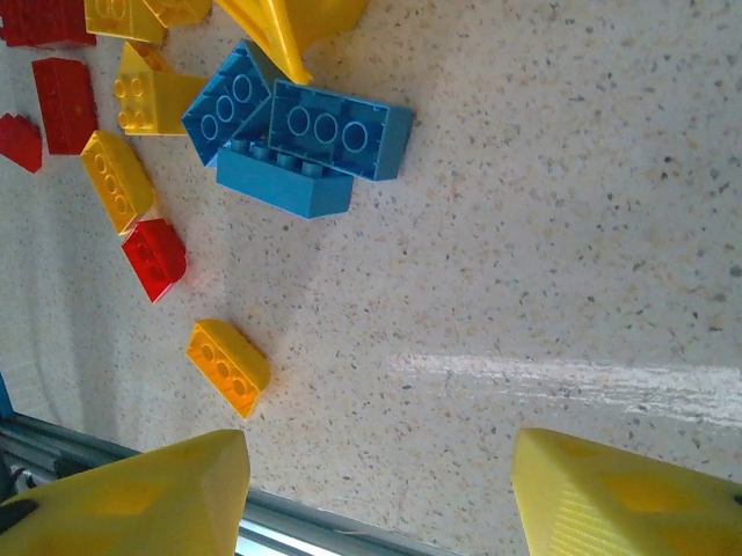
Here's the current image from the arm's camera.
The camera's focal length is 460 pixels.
Q: Check whether the blue legos located at column 307, row 145 sits less than 120 mm away from the jaw tips.
A: no
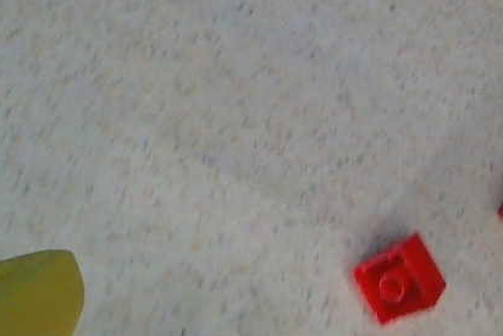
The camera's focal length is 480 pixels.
Q: Check whether the lone red square brick located at column 399, row 277 sits less than 90 mm away from the jaw tips.
A: no
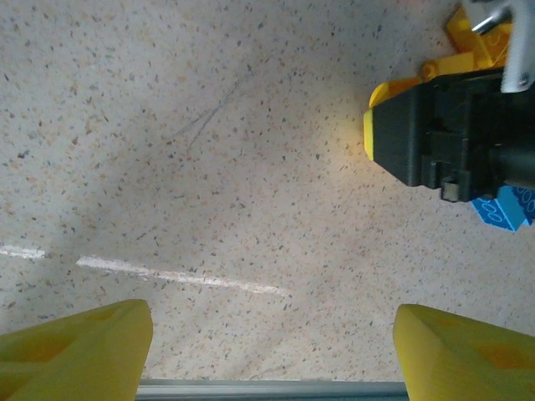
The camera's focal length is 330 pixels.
Q: Check whether the blue lego located at column 501, row 209 sits less than 100 mm away from the jaw tips.
A: no
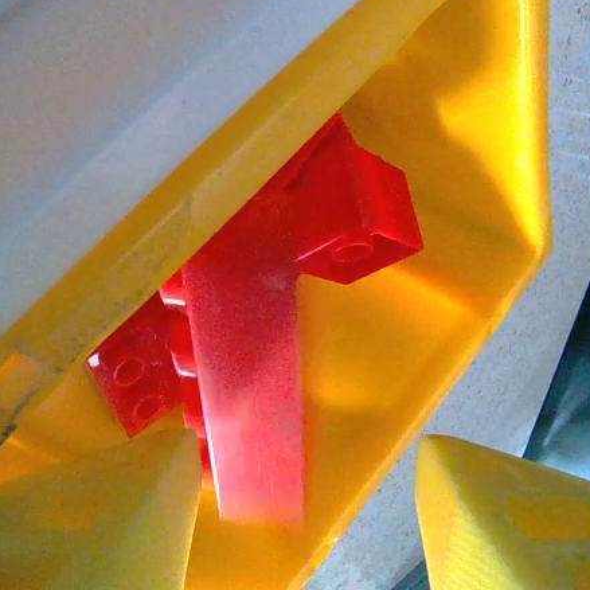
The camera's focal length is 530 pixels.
Q: Check whether the bin located at column 488, row 147 sits less than 200 mm away from the jaw tips.
A: yes
